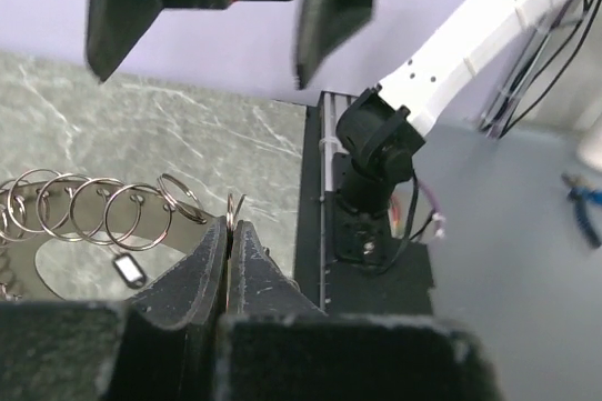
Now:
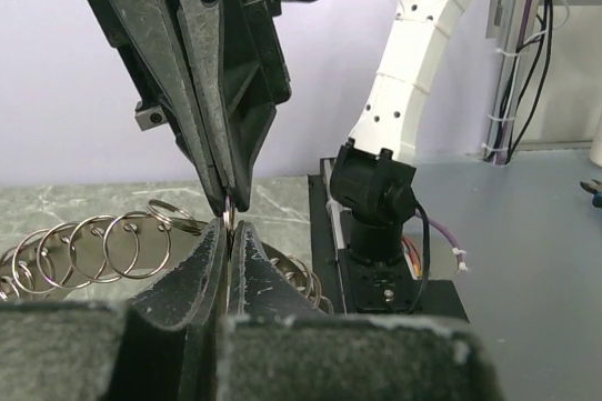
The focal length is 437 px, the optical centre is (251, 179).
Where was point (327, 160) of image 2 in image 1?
[328, 94]
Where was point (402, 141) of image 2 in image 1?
[426, 109]
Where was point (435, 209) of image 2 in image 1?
[425, 170]
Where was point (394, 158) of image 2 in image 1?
[409, 119]
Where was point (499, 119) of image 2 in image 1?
[508, 94]
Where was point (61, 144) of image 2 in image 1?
[50, 13]
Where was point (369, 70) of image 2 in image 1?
[397, 11]
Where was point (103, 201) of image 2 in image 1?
[91, 88]
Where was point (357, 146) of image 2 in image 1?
[381, 94]
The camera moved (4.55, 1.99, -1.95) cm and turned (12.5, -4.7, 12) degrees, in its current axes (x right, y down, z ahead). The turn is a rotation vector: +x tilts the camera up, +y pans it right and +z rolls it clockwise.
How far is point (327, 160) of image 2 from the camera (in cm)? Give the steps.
In image 1: (328, 94)
Lens distortion: small
Without the rotation = (328, 94) rotated by (-12.5, 4.7, -12) degrees = (354, 171)
Shift in x = 354 - 327 = 27 px
Pixels from centre = 354 - 251 = 103 px
Depth = (focal length * move right - pixels from centre * move ahead) / shift = (437 * 4.55 - 103 * (-1.95)) / 27 = (1988.35 - (-200.85)) / 27 = 2189.2 / 27 = 81.1 cm
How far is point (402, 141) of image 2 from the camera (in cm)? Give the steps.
In image 1: (426, 109)
Lens distortion: small
Without the rotation = (426, 109) rotated by (-12.5, 4.7, -12) degrees = (456, 164)
Shift in x = 456 - 402 = 54 px
Pixels from centre = 456 - 251 = 205 px
Depth = (focal length * move right - pixels from centre * move ahead) / shift = (437 * 4.55 - 205 * (-1.95)) / 54 = (1988.35 - (-399.75)) / 54 = 2388.1 / 54 = 44.2 cm
